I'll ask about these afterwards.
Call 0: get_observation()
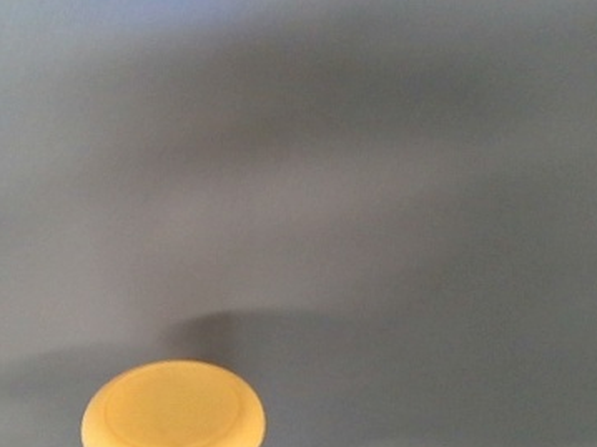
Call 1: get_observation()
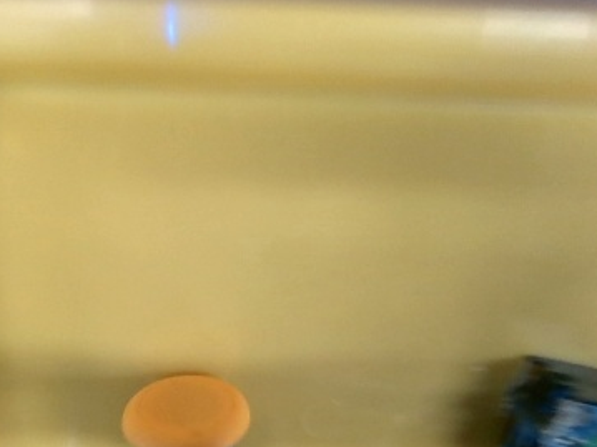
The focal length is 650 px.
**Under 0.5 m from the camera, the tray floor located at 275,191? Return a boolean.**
true

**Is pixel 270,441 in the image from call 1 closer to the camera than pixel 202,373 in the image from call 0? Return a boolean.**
false

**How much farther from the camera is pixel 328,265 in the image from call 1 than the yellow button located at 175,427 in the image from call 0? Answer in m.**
0.076 m

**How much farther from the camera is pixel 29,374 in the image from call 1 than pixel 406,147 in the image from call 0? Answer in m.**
0.028 m

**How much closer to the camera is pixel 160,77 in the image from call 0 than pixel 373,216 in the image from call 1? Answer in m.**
0.046 m

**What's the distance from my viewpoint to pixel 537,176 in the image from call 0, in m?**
0.181 m

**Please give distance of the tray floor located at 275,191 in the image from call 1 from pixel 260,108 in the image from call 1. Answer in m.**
0.025 m

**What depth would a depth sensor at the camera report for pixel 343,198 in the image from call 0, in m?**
0.174 m

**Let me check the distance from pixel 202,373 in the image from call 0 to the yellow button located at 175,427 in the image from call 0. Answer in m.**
0.017 m

